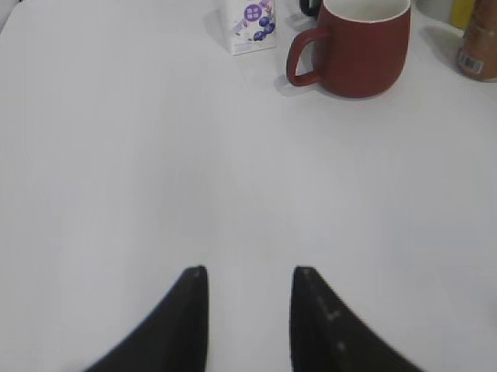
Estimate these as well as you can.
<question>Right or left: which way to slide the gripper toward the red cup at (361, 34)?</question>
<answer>Right!</answer>
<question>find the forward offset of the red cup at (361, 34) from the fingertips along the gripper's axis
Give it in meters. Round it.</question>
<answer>Around 0.31 meters forward.</answer>
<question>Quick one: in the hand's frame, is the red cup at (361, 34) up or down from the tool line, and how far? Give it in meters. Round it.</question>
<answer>The gripper should go 0.05 meters up.</answer>
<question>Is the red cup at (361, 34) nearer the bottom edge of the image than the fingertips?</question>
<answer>No.</answer>
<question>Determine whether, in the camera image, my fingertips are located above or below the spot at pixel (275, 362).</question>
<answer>The fingertips appear above the spot at pixel (275, 362) in the camera image.</answer>
